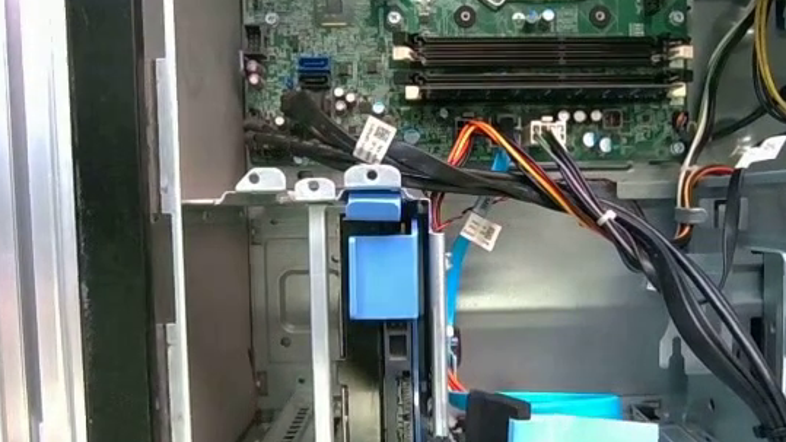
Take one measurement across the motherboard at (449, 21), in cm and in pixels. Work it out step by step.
Physical size ~ 24.4 cm
Endpoints: (245, 21), (687, 21)
Size in the image = 687 - 245 = 442 px
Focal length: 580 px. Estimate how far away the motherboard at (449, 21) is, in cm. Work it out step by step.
Distance from the camera = focal length * physical size / size in the image = 580 * 24.4 / 442 = 32.0 cm
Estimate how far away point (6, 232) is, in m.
0.33
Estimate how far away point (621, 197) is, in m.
0.33
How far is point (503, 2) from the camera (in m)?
0.32
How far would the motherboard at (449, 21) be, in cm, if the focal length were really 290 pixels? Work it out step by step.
Distance from the camera = focal length * physical size / size in the image = 290 * 24.4 / 442 = 16.0 cm
